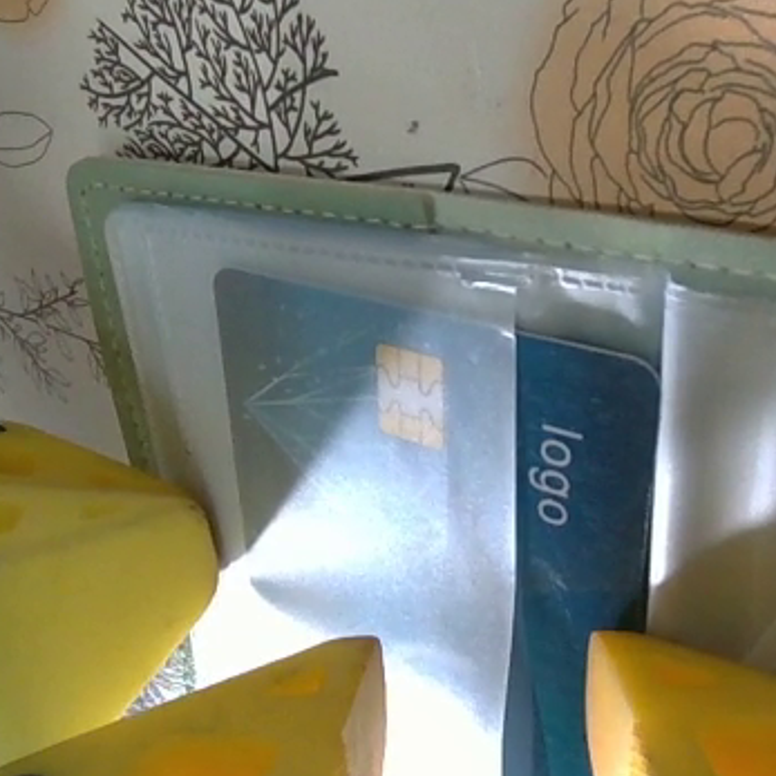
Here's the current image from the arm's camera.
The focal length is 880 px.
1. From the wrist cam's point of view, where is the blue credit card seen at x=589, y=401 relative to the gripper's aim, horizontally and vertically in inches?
0.4 inches right, 1.2 inches up
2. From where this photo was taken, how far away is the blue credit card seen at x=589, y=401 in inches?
approximately 3.3 inches
